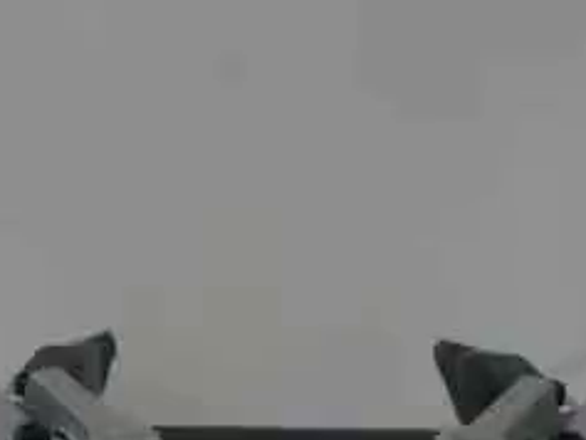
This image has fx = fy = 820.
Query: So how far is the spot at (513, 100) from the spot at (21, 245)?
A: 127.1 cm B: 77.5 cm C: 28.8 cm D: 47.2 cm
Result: D: 47.2 cm
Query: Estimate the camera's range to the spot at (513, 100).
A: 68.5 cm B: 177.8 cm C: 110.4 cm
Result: A: 68.5 cm
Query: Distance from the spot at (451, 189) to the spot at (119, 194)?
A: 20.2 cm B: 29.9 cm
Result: B: 29.9 cm
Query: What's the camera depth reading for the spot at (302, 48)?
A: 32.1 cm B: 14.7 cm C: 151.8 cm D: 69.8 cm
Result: D: 69.8 cm
